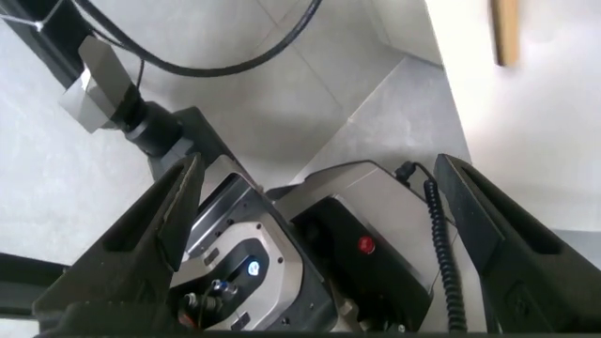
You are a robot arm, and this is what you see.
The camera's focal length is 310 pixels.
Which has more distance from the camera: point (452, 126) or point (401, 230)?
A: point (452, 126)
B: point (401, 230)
A: point (452, 126)
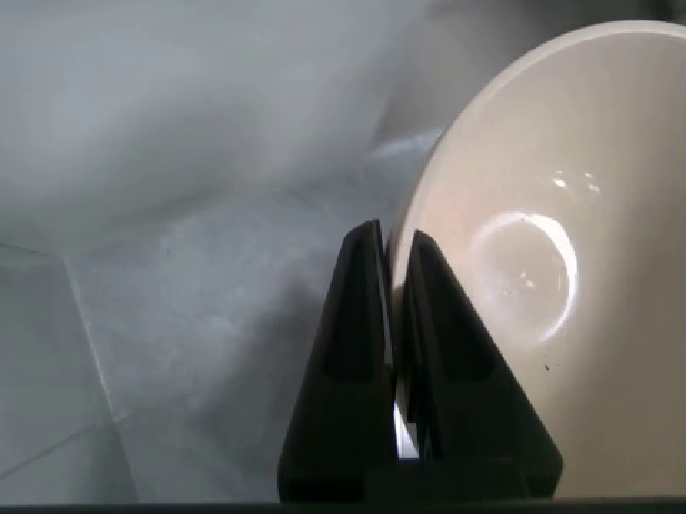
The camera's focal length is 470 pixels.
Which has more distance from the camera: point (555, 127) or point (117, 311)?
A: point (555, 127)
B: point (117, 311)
B: point (117, 311)
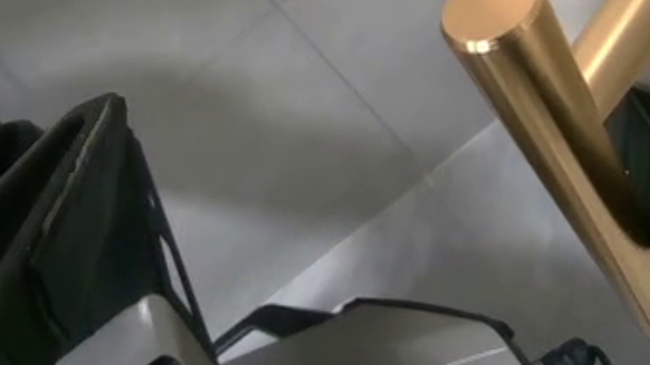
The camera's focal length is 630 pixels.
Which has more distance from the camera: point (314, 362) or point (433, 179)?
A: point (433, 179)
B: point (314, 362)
A: point (433, 179)
